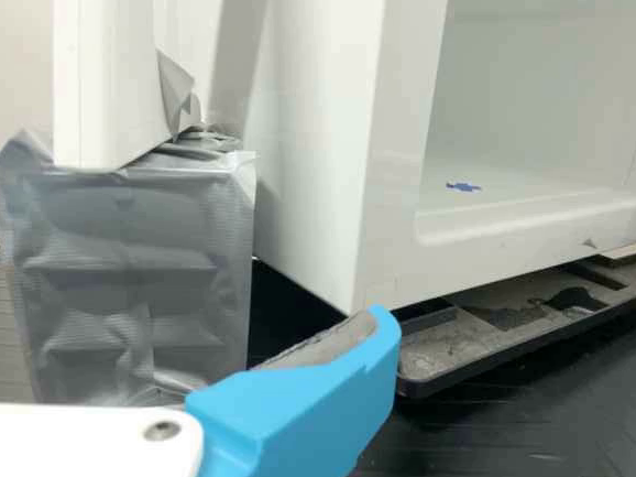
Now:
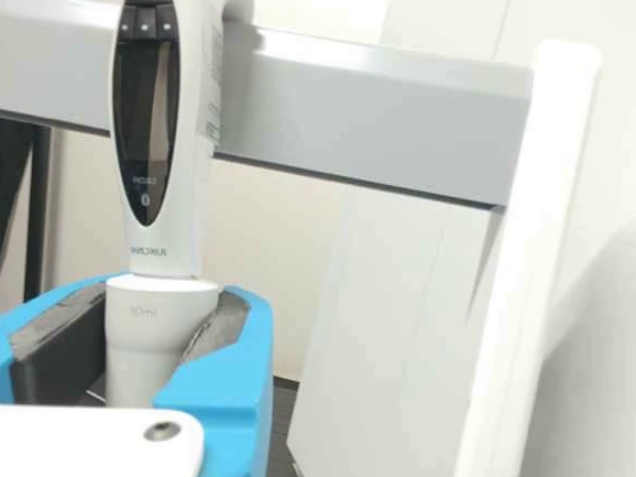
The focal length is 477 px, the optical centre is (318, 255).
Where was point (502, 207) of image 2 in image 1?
out of view
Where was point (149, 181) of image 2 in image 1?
out of view
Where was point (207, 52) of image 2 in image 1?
out of view
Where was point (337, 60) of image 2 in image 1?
out of view
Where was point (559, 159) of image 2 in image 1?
out of view
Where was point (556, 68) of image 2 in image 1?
out of view
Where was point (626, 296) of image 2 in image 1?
out of view
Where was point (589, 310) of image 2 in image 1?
out of view
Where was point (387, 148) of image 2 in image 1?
out of view
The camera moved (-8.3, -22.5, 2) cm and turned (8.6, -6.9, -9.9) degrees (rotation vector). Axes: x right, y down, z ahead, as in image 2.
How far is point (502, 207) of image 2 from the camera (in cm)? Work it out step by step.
In image 1: out of view, so can't triangulate
Depth by eye ≈ 17.0 cm
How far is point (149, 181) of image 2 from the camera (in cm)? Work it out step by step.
In image 1: out of view, so can't triangulate
Depth by eye ≈ 13.4 cm
